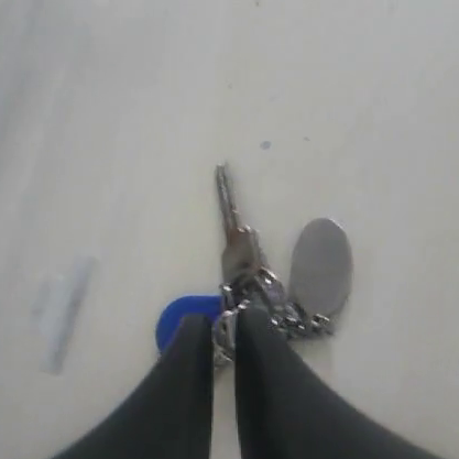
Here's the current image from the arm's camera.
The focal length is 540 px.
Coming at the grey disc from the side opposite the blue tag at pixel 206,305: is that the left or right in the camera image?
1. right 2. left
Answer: 1. right
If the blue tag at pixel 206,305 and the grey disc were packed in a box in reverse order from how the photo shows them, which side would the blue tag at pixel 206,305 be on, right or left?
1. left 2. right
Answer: 2. right
